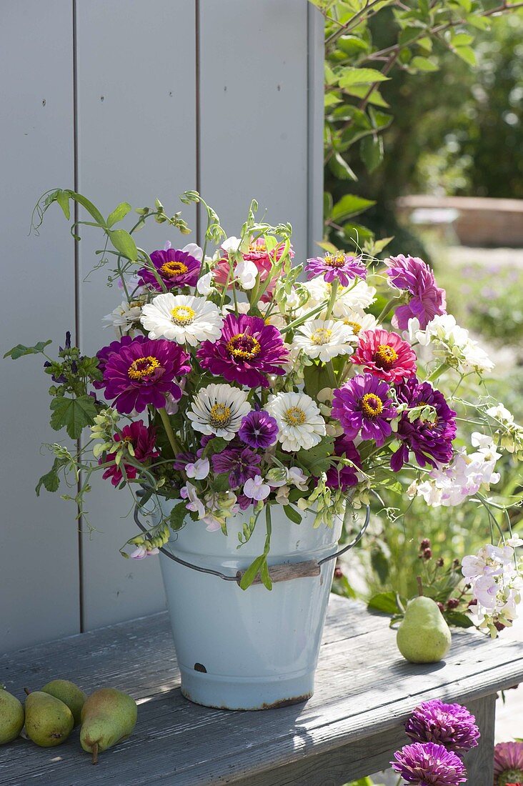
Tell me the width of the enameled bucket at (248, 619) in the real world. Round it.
0.2 m
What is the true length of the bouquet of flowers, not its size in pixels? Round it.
0.5 m
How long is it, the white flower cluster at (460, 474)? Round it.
0.1 m
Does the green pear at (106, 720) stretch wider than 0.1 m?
Nope
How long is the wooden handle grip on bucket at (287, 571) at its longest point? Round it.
0.1 m
